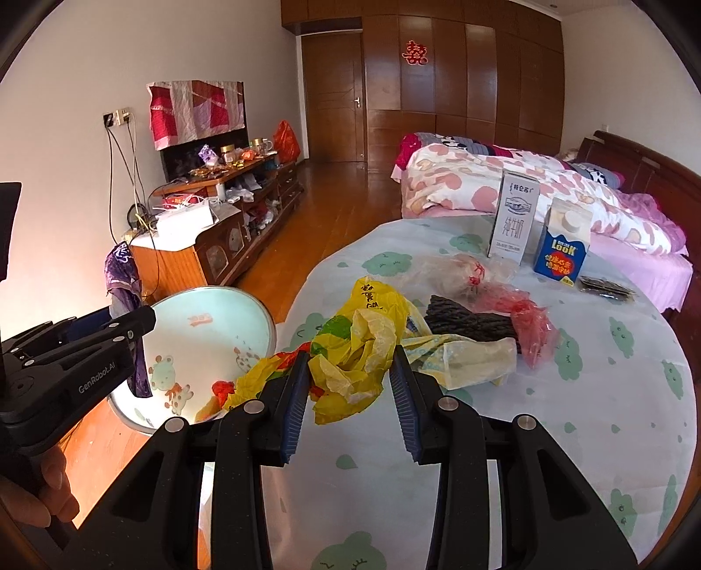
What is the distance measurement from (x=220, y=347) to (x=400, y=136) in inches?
130.55

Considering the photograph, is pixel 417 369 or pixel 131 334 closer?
pixel 131 334

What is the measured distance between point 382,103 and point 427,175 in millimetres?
2454

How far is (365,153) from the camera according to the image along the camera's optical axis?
3.325 meters

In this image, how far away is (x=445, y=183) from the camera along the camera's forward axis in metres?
0.856

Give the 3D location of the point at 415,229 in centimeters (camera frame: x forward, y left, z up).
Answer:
(41.1, -10.7, 9.1)

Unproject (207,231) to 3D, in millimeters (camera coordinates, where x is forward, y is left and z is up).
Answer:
(1035, 599, 243)

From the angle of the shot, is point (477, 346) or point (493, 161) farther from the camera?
point (493, 161)

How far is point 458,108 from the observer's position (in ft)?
8.245

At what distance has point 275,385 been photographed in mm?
91

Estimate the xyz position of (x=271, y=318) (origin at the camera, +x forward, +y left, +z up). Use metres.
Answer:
(0.286, 0.082, -0.033)

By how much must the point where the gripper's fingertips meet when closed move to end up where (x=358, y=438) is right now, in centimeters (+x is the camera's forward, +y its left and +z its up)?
(3.9, -0.7, -6.8)

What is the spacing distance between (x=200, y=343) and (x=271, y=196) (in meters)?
1.541

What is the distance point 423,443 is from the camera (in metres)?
0.065

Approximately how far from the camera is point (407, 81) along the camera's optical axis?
8.008 feet

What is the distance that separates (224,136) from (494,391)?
6.192 ft

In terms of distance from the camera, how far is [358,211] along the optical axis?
2120 mm

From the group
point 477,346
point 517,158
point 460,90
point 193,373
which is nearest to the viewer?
point 477,346

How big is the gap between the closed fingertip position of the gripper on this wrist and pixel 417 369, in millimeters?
102

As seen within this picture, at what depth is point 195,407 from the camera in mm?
378

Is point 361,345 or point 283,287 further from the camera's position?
point 283,287

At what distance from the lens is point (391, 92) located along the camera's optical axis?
2573mm

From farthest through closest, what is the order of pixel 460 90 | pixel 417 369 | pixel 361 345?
pixel 460 90 > pixel 417 369 > pixel 361 345

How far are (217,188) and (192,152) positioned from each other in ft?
1.301

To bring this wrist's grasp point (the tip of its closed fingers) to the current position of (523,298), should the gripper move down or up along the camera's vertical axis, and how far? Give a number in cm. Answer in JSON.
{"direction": "up", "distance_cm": 2.7}

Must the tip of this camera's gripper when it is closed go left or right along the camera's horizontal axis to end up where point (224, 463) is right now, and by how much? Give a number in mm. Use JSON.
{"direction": "left", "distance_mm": 31}

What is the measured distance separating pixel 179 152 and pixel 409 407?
156.7 cm
